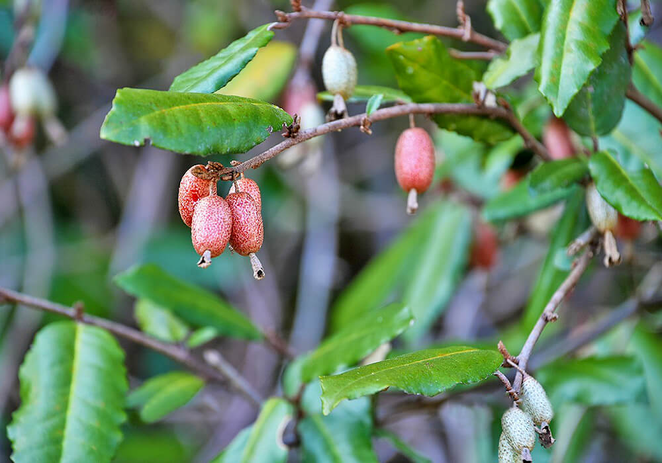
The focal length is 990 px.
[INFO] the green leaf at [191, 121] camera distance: 23.0 cm
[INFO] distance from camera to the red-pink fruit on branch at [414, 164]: 27.7 cm
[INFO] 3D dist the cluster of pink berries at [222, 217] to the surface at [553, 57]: 9.6 cm
